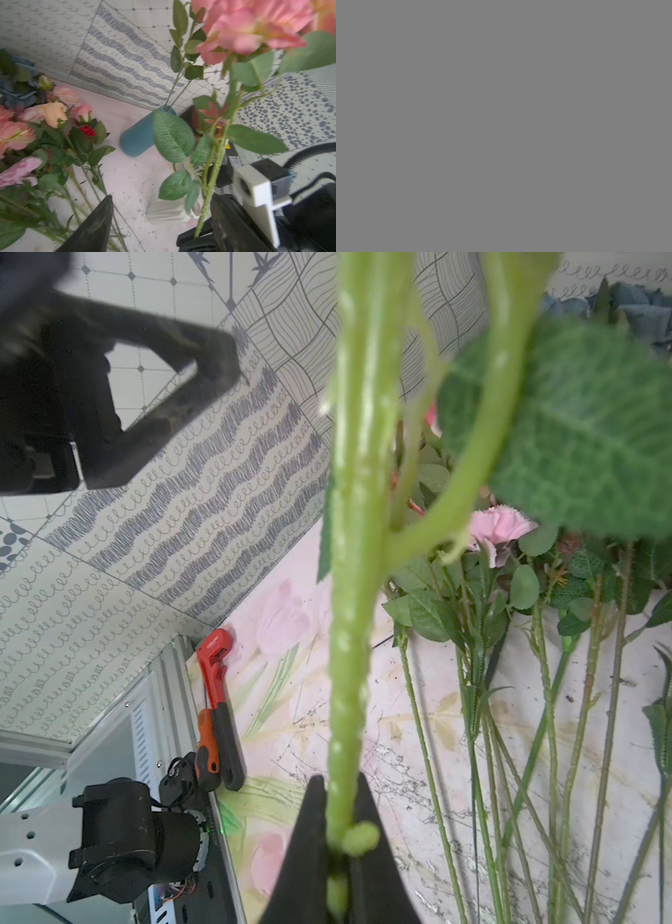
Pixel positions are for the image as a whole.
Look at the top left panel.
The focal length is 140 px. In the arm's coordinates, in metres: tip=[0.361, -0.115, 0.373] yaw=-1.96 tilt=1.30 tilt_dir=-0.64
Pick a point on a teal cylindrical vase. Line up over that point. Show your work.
Teal cylindrical vase: at (137, 137)
Going straight down, the gripper lands at: (50, 239)
Offset right in the picture ≈ 0.115 m
Offset up in the picture ≈ 0.237 m
Picture right, in the arm's axes = (cos(yaw), sin(yaw)) = (cos(-1.96), sin(-1.96)) = (-0.379, -0.925)
Picture up, in the arm's axes = (-sin(yaw), cos(yaw)) = (0.925, -0.379)
Move = offset right * picture right + offset up * picture up = 0.115 * (-0.379, -0.925) + 0.237 * (0.925, -0.379) = (0.176, -0.196) m
Goal = tip + move = (0.361, -0.115) + (0.176, -0.196) = (0.537, -0.311) m
Length of the move = sqrt(0.176^2 + (-0.196)^2) = 0.263 m
Lined up before the move (within 0.02 m)? 0.263 >= 0.02, so no
